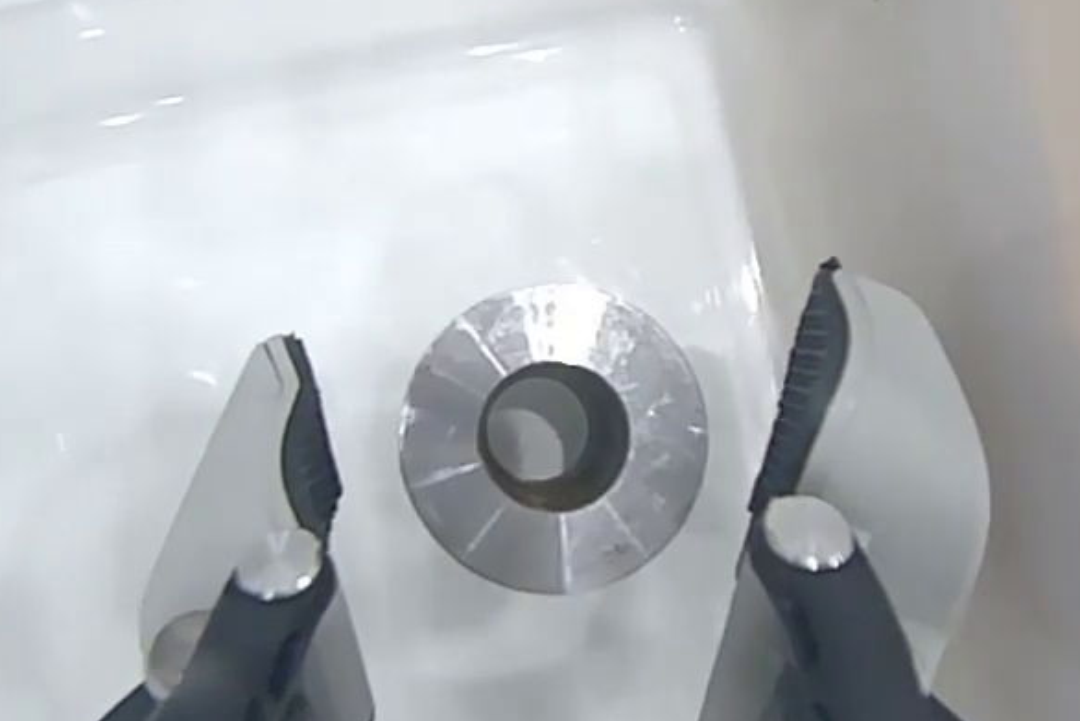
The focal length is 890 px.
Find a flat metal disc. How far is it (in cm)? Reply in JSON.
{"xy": [629, 508], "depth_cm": 10.7}
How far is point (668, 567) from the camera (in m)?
0.158
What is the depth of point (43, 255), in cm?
15.8
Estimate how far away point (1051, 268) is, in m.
0.088
